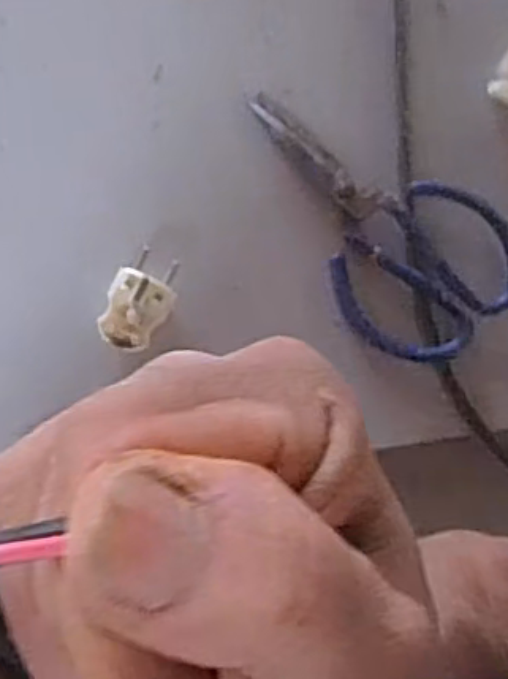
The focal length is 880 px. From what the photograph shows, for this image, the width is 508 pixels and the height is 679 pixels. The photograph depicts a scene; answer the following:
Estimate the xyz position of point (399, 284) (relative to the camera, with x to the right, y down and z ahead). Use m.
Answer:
(0.085, -0.034, 0.537)

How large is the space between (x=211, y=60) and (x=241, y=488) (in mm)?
464

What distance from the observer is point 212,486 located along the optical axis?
0.13m

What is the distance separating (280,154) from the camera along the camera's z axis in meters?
0.54

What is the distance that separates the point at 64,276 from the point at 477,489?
0.899ft

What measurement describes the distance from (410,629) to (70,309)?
42.2 cm

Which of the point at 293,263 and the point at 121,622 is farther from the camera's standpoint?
the point at 293,263

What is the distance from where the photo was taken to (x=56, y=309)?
0.54m

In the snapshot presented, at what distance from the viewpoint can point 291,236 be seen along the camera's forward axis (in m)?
0.54

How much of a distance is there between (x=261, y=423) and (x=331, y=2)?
1.529ft

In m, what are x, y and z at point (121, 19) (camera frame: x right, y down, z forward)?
(-0.084, -0.202, 0.540)

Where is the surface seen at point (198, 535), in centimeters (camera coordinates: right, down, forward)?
(-0.8, 2.7, 12.3)

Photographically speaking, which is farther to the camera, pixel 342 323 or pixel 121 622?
pixel 342 323

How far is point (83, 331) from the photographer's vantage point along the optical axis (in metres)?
0.53

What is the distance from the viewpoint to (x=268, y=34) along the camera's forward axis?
0.55 metres

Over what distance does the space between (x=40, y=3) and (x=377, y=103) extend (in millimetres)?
220

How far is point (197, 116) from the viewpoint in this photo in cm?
54.4

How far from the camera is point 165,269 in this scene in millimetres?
514

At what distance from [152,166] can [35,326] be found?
0.405 feet

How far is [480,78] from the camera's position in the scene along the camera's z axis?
560 mm

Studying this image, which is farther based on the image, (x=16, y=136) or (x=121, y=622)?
(x=16, y=136)
